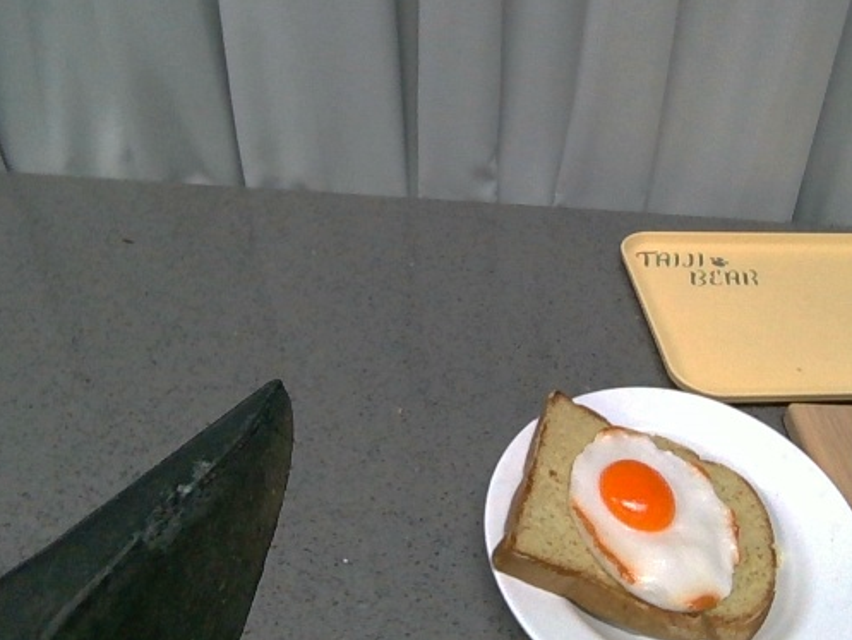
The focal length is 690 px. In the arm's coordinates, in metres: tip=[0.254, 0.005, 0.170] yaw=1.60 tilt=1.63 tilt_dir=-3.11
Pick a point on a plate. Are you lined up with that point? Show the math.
Plate: pixel (816, 632)
Spot straight below the gripper: below the image
Gap right in the image ≈ 0.145 m
Gap up in the image ≈ 0.133 m
Image right, in the arm's axes = (cos(yaw), sin(yaw)) = (cos(1.60), sin(1.60)) = (-0.029, 1.000)
Image up, in the arm's axes = (-sin(yaw), cos(yaw)) = (-1.000, -0.029)
Move = gap right × image right + gap up × image up = 0.145 × (-0.029, 1.000) + 0.133 × (-1.000, -0.029) = (-0.137, 0.141) m
Goal = tip + move = (0.254, 0.005) + (-0.137, 0.141) = (0.117, 0.146) m
Length of the move = √((-0.137)² + 0.141²) = 0.197 m
Lined up (within 0.02 m)? 0.197 ≥ 0.02, so no
